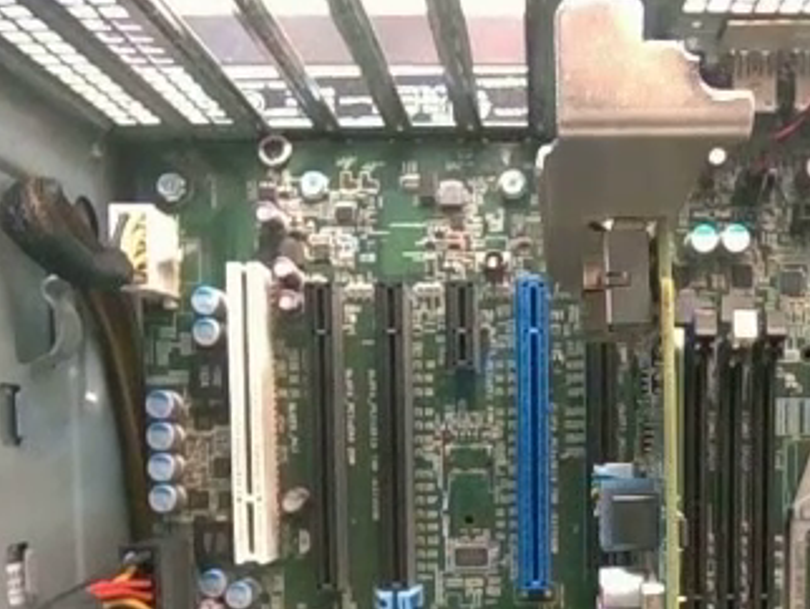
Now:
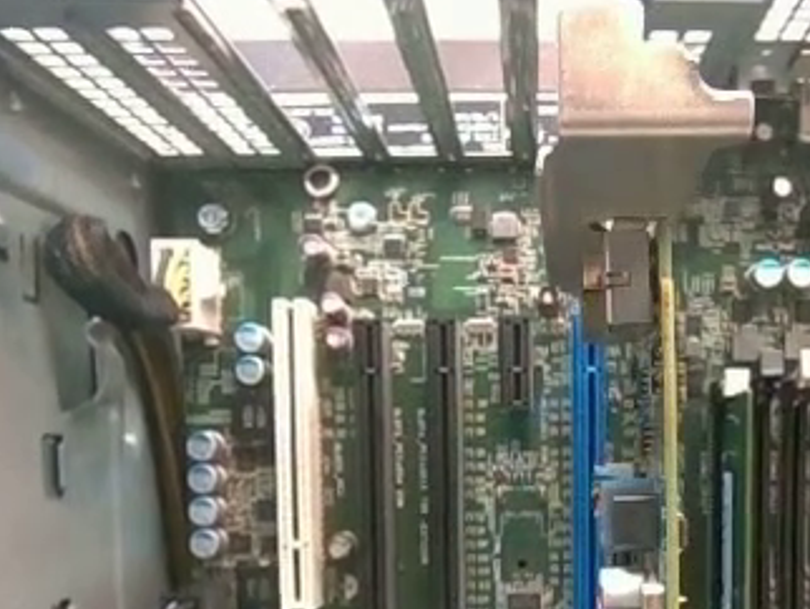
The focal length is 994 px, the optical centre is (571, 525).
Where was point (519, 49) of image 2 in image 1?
[445, 15]
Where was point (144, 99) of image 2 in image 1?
[98, 67]
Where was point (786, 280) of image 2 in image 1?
[721, 246]
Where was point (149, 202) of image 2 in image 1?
[110, 171]
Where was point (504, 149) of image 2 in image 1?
[450, 120]
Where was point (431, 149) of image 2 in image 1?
[379, 120]
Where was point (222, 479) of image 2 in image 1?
[180, 437]
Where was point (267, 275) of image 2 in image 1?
[224, 241]
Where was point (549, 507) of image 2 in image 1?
[495, 465]
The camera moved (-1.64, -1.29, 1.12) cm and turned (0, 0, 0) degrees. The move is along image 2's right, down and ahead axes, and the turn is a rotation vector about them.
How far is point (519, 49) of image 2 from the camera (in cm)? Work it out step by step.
Match in image 1: (445, 15)
Lens distortion: small
Corrected for the turn = (445, 15) rotated by (0, 0, 0) degrees = (445, 15)
Shift in x = 445 - 519 = -74 px
Pixels from centre = 445 - 571 = -126 px
Depth = (focal length · move right - pixels from centre · move ahead) / shift = (994 · (-1.64) - (-126) · 1.12) / (-74) = (-1630.16 - (-141.12)) / (-74) = -1489.04 / (-74) = 20.1 cm
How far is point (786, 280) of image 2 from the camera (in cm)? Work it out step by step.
Match in image 1: (721, 246)
Lens distortion: small
Corrected for the turn = (721, 246) rotated by (0, 0, 0) degrees = (721, 246)
Shift in x = 721 - 786 = -65 px
Pixels from centre = 721 - 571 = 150 px
Depth = (focal length · move right - pixels from centre · move ahead) / shift = (994 · (-1.64) - 150 · 1.12) / (-65) = (-1630.16 - 168) / (-65) = -1798.16 / (-65) = 27.7 cm
